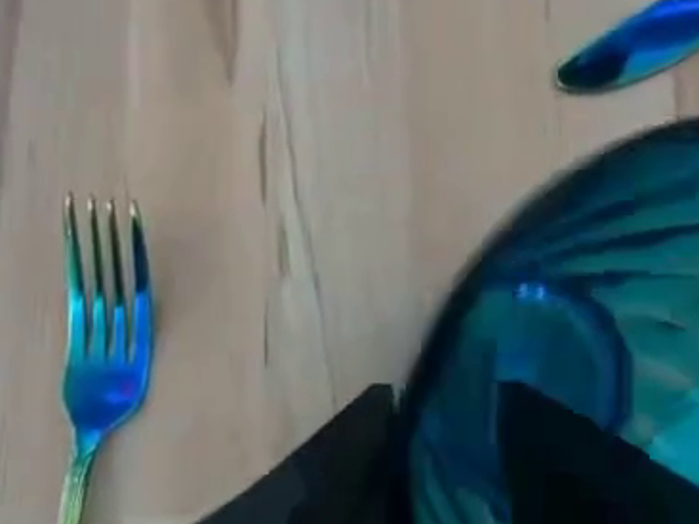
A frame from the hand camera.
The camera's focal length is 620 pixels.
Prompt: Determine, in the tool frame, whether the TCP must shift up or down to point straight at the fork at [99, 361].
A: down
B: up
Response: A: down

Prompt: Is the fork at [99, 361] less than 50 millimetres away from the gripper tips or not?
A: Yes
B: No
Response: B: No

